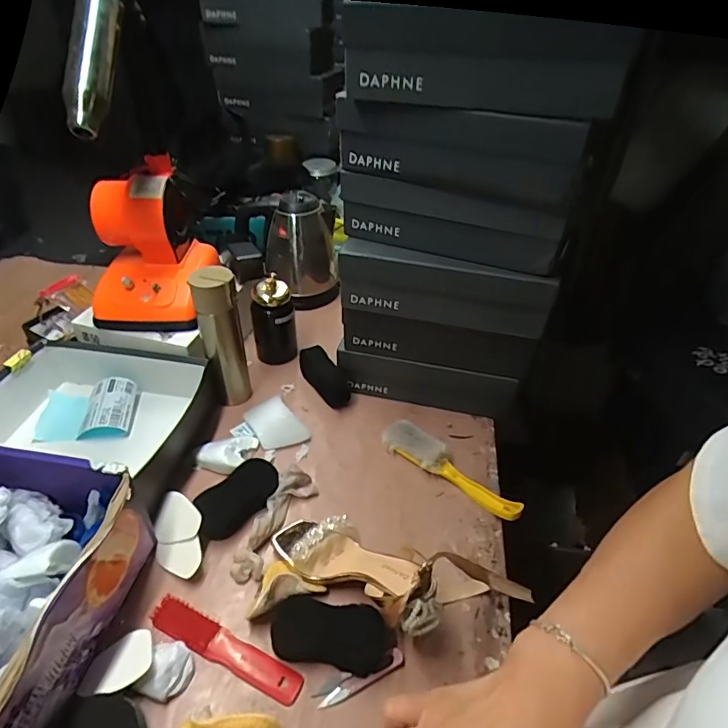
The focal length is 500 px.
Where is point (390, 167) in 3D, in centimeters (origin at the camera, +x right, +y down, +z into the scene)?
(3.3, -24.1, 60.9)

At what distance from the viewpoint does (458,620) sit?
1.907ft

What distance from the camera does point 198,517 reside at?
64.1cm

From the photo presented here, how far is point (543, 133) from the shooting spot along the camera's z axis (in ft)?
1.750

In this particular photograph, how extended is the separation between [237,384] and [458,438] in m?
0.376

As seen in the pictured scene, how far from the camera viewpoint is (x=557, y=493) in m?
1.300

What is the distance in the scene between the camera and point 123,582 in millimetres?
576

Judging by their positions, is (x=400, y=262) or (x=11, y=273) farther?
(x=11, y=273)

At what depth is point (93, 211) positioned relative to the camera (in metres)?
0.781

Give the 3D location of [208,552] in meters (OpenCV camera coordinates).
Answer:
(-0.202, 0.246, 0.648)

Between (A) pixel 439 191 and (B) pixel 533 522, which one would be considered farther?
(B) pixel 533 522

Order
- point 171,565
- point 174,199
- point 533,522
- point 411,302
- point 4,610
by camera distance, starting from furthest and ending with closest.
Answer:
point 533,522 → point 174,199 → point 411,302 → point 171,565 → point 4,610

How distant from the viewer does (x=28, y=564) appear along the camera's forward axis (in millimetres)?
506

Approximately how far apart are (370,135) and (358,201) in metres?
0.107

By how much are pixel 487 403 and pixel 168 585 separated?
53.1 cm

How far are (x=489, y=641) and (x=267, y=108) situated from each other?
1.164 meters

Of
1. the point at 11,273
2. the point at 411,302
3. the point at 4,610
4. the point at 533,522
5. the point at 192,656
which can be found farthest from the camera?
the point at 533,522

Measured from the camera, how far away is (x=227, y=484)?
0.684 metres

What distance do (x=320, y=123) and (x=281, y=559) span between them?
94.5 cm

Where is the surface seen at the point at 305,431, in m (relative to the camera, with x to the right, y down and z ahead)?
(-0.093, 0.107, 0.786)

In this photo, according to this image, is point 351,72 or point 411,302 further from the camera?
point 411,302

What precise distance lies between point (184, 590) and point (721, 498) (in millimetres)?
563

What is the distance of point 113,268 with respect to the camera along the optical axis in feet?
2.691
